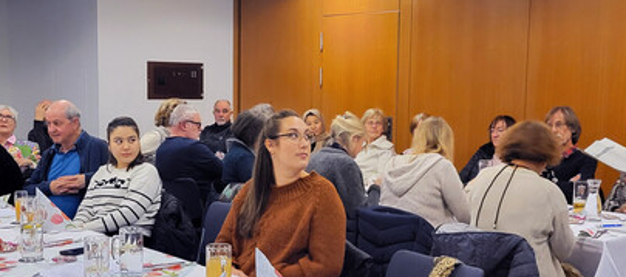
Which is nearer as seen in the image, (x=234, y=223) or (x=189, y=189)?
(x=234, y=223)

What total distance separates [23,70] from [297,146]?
7.36m

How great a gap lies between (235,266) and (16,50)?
24.6ft

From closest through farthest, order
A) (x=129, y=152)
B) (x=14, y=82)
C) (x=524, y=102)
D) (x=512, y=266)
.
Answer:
(x=512, y=266)
(x=129, y=152)
(x=524, y=102)
(x=14, y=82)

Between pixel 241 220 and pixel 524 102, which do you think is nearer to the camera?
pixel 241 220

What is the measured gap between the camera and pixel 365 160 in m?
6.42

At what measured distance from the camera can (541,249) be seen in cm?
336

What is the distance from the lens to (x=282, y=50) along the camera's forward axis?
867 cm

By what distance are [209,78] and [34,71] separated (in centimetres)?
220

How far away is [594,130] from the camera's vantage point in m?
6.21

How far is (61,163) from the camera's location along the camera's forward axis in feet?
15.9

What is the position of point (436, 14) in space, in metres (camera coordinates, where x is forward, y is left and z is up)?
(7.24, -1.17, 1.16)

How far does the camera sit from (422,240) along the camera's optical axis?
10.7 ft

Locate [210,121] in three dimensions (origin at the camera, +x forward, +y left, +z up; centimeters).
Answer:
(894, 120, 20)

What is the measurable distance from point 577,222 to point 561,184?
0.88 metres

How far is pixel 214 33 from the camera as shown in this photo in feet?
29.0

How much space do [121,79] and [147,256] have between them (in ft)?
17.8

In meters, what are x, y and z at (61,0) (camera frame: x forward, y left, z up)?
(8.53, 2.81, 1.53)

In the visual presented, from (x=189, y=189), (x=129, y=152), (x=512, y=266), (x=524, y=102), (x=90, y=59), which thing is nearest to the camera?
(x=512, y=266)

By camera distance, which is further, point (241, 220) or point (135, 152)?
point (135, 152)

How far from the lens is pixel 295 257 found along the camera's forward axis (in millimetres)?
2973

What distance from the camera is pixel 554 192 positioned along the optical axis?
11.0 ft

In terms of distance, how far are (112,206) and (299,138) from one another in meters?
1.31
